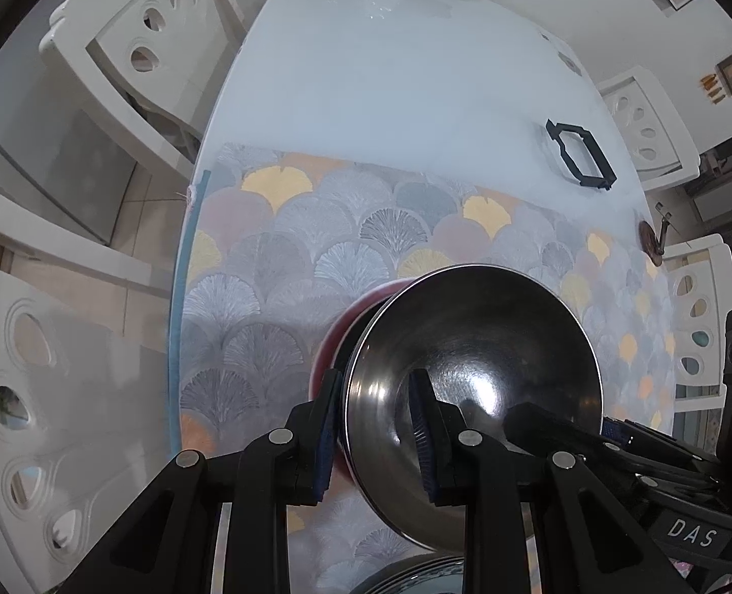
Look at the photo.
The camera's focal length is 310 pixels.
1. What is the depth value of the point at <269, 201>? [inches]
8
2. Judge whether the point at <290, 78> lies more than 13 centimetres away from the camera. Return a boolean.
true
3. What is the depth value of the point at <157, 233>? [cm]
86
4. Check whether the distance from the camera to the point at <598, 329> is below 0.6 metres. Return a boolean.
true
